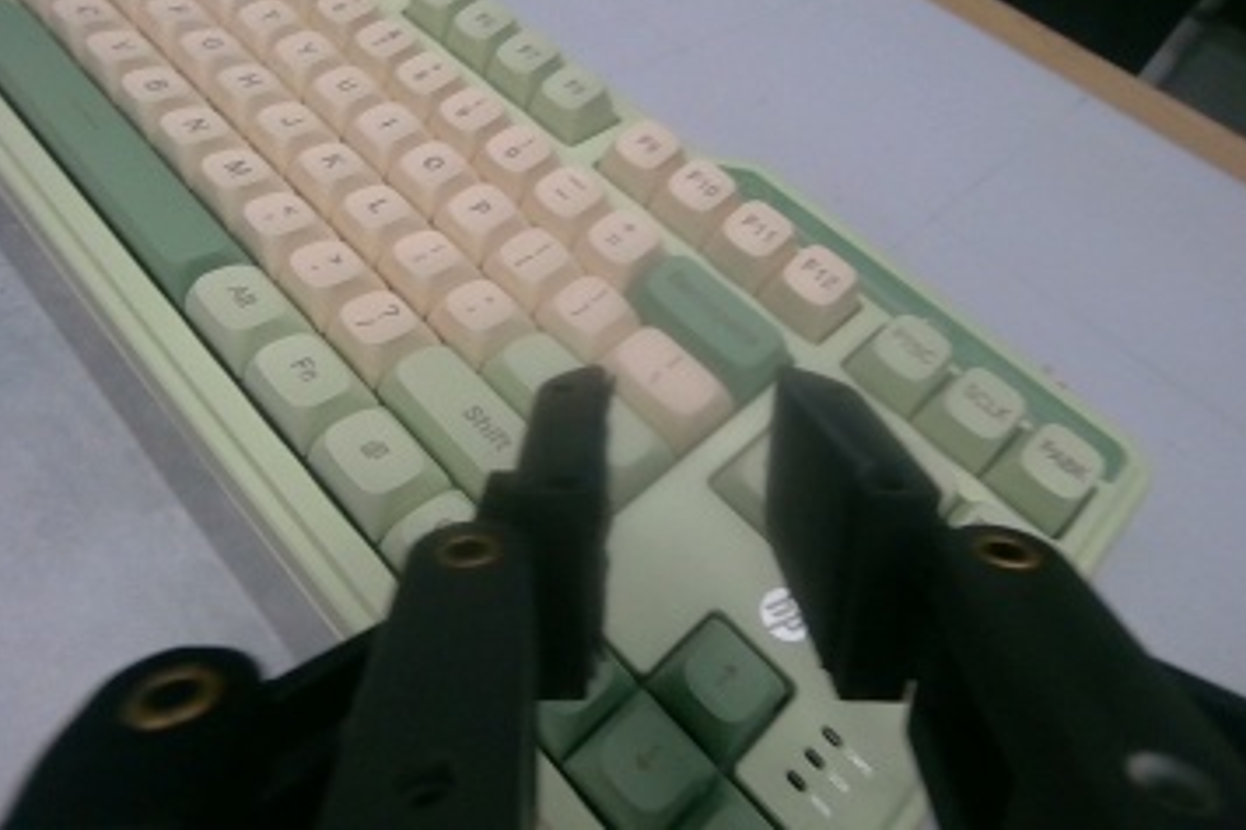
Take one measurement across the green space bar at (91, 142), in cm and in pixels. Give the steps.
Real size ≈ 1.8 cm
Edge pixels: (64, 167), (122, 116)
Apparent size = √((122 - 64)² + (167 - 116)²) = 77 px
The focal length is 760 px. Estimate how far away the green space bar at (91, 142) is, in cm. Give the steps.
Depth = focal length · real size / apparent size = 760 · 1.8 / 77 = 17.8 cm
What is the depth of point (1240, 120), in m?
1.299
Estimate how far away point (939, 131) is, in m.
0.299
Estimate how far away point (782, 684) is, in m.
0.130
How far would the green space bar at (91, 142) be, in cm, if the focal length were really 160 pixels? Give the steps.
Depth = focal length · real size / apparent size = 160 · 1.8 / 77 = 3.7 cm
